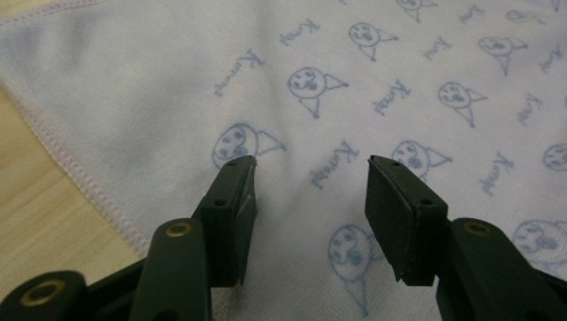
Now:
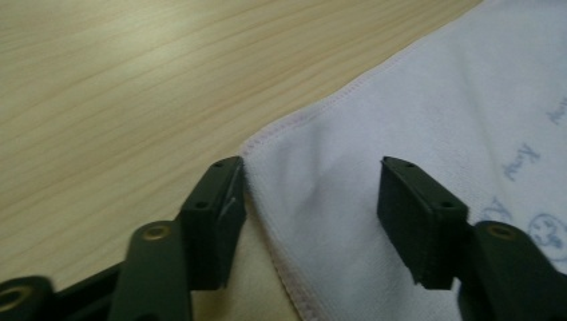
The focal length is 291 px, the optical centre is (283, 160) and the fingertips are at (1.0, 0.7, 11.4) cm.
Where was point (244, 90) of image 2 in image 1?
out of view
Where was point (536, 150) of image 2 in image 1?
[317, 23]
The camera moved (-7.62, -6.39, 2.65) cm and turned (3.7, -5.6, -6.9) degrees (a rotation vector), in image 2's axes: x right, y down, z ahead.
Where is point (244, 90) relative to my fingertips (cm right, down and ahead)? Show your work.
Match in image 1: out of view, so can't triangulate
Depth by eye ≈ 13.9 cm
Right of the camera = (x − centre x) × depth / focal length = (244 − 283) × 13.9 / 291 = -1.9 cm
Down from the camera = (y − centre y) × depth / focal length = (90 − 160) × 13.9 / 291 = -3.3 cm
From the fingertips = (right, down, depth) − fingertips = (-1.9, -3.3, 13.9) − (1.0, 0.7, 11.4) = (-2.9, -4.0, 2.5) cm
Between the fingers? no
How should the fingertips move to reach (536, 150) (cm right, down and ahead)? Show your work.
Match in image 1: (317, 23)
Lens distortion: small
Corrected for the turn = (317, 23) rotated by (-3.7, 5.6, 6.9) degrees = (360, 50)
Disparity in x = 360 − 536 = -176 px
Pixels from centre = 360 − 283 = 77 px
Depth = (focal length × move right − pixels from centre × move ahead) / disparity = (291 × (-7.62) − 77 × 2.65) / (-176) = (-2217.42 − 204.05) / (-176) = -2421.47 / (-176) = 13.8 cm
Right of the camera = (x − centre x) × depth / focal length = (536 − 283) × 13.8 / 291 = 12.0 cm
Down from the camera = (y − centre y) × depth / focal length = (150 − 160) × 13.8 / 291 = -0.5 cm
From the fingertips = (right, down, depth) − fingertips = (12.0, -0.5, 13.8) − (1.0, 0.7, 11.4) = (11.0, -1.2, 2.4) cm
Between the fingers? no
